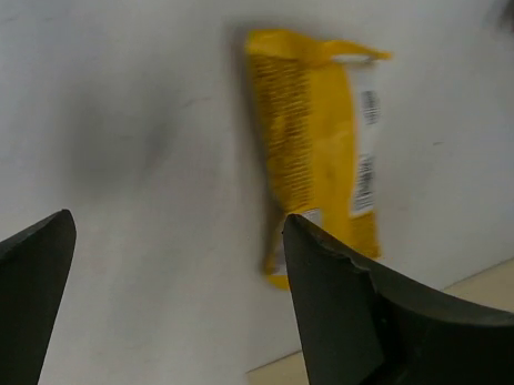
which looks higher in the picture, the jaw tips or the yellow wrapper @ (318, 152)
The yellow wrapper @ (318, 152)
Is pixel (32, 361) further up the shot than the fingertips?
Nope
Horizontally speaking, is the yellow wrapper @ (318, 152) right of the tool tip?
Yep
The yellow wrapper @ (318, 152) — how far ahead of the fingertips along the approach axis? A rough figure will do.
0.04 metres
